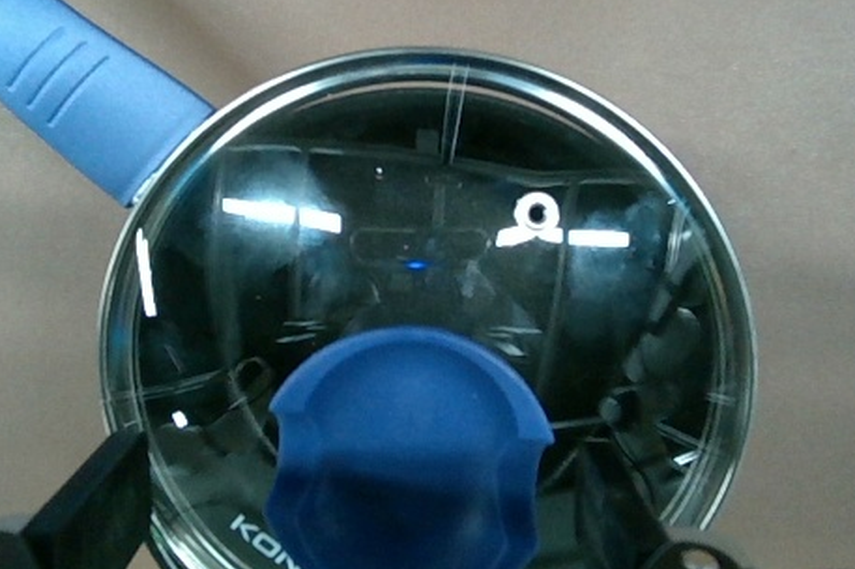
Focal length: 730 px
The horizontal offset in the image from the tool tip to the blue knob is 1.1 centimetres to the right.
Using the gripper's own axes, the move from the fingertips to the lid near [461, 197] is 2.2 centimetres to the right, 6.4 centimetres up and 1.1 centimetres forward.
